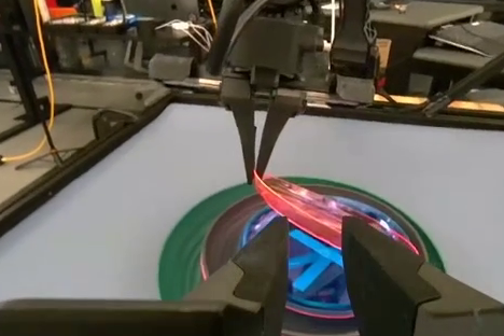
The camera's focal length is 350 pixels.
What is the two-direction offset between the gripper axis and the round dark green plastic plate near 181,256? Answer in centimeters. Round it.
left 10 centimeters, down 13 centimeters
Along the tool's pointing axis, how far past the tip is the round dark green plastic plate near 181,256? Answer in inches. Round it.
7 inches
